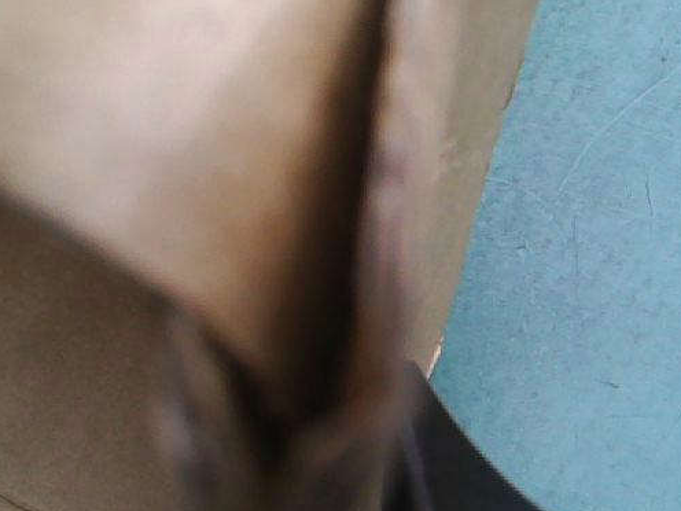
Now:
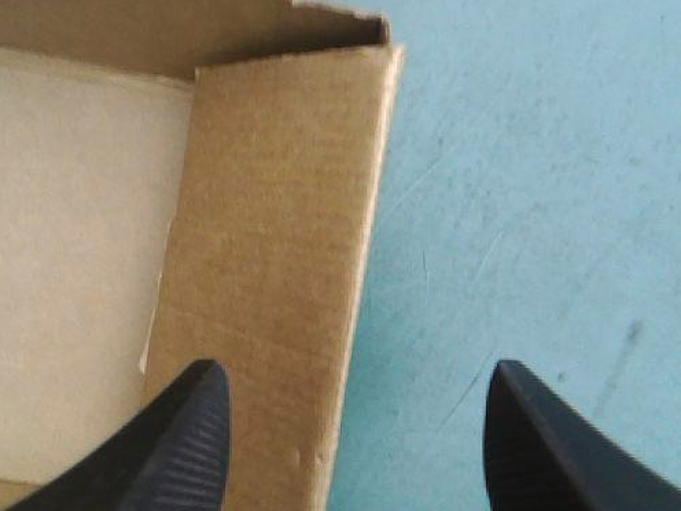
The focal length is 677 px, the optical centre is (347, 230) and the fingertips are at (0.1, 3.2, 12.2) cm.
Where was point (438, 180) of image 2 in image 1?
[662, 101]
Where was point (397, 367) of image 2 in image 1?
[615, 324]
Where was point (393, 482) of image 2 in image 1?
[614, 487]
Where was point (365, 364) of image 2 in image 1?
[570, 314]
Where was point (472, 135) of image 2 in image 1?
out of view
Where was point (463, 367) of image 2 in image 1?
out of view
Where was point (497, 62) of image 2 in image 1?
out of view
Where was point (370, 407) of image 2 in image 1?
[577, 374]
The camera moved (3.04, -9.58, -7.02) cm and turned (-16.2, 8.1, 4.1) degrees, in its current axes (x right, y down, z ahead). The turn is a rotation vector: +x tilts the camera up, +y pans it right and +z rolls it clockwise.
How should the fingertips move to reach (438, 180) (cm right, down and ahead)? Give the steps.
Same point in image 1: (662, 101)
Lens distortion: small
Without the rotation = (662, 101) rotated by (16.2, -8.1, -4.1) degrees = (560, -122)
Parallax in y = -122 - 180 = -302 px
Pixels from centre = -122 - 230 = -352 px
Depth = (focal length * move down - pixels from centre * move ahead) / parallax = (677 * (-9.58) - (-352) * (-7.02)) / (-302) = (-6485.66 - 2471.04) / (-302) = -8956.7 / (-302) = 29.7 cm
Right of the camera = (x - centre x) * depth / focal length = (438 - 347) * 29.7 / 677 = 4.0 cm
Down from the camera = (y - centre y) * depth / focal length = (180 - 230) * 29.7 / 677 = -2.2 cm
Offset = (right, down, depth) - fingertips = (4.0, -2.2, 29.7) - (0.1, 3.2, 12.2) = (3.9, -5.4, 17.5) cm
Is that point where the fingertips would close? no
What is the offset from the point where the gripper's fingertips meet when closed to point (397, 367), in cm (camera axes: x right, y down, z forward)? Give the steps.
Same point in image 1: (615, 324)
Lens distortion: small
Without the rotation = (615, 324) rotated by (16.2, -8.1, -4.1) degrees = (509, 116)
Parallax in y = 116 - 367 = -251 px
Pixels from centre = 116 - 230 = -114 px
Depth = (focal length * move down - pixels from centre * move ahead) / parallax = (677 * (-9.58) - (-114) * (-7.02)) / (-251) = (-6485.66 - 800.28) / (-251) = -7285.94 / (-251) = 29.0 cm
Right of the camera = (x - centre x) * depth / focal length = (397 - 347) * 29.0 / 677 = 2.1 cm
Down from the camera = (y - centre y) * depth / focal length = (367 - 230) * 29.0 / 677 = 5.9 cm
Offset = (right, down, depth) - fingertips = (2.1, 5.9, 29.0) - (0.1, 3.2, 12.2) = (2.0, 2.7, 16.8) cm
Is that point where the fingertips would close? no
